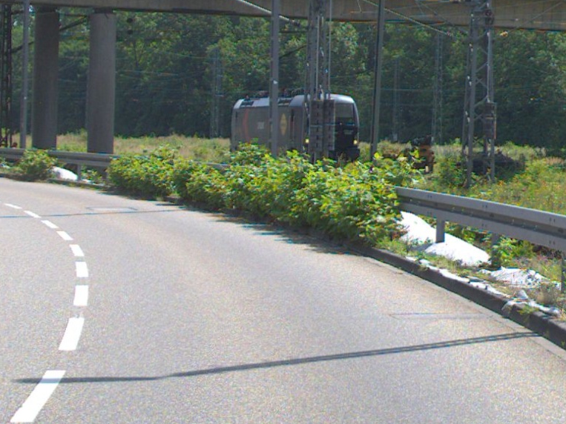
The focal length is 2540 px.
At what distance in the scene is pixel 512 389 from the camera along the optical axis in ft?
49.1

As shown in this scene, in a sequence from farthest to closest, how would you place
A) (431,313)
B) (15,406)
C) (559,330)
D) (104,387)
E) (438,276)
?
(438,276)
(431,313)
(559,330)
(104,387)
(15,406)

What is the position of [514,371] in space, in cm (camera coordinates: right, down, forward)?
(147, 101, 1606)

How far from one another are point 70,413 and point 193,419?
762 mm

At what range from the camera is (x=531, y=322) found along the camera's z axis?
65.8 feet

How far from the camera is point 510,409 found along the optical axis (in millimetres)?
13888

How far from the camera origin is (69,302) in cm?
2209

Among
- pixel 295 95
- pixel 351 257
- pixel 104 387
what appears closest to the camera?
pixel 104 387

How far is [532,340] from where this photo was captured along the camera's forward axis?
18225mm

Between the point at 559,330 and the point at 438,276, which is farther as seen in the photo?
the point at 438,276

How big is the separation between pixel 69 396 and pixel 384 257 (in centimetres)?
1541

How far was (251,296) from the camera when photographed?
2336cm

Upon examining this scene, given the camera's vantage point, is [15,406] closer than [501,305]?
Yes

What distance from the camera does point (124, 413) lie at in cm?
1372

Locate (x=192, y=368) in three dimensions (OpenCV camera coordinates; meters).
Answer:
(-0.57, 0.99, 16.24)

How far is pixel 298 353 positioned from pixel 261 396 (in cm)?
267

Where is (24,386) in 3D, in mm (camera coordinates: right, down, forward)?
(-1526, 1027, 15163)

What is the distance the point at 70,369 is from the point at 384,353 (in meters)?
2.33

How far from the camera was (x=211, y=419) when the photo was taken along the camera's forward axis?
44.0 feet

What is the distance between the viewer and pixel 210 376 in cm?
1565

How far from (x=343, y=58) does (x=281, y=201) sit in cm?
3500

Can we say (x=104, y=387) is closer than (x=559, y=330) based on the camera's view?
Yes

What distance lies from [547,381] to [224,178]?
109 ft
